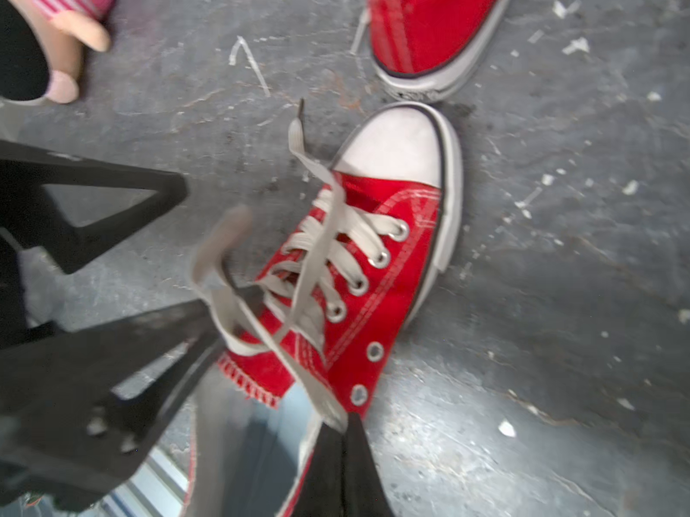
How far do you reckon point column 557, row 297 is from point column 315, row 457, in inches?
About 6 inches apart.

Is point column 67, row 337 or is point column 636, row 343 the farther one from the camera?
I'd go with point column 636, row 343.

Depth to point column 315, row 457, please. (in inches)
I'd say 3 inches.

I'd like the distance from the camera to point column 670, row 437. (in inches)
Depth: 5 inches.

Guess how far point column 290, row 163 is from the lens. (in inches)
About 9 inches.

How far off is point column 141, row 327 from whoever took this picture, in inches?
It's about 4 inches away.

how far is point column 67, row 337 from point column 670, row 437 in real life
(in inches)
Around 10 inches.

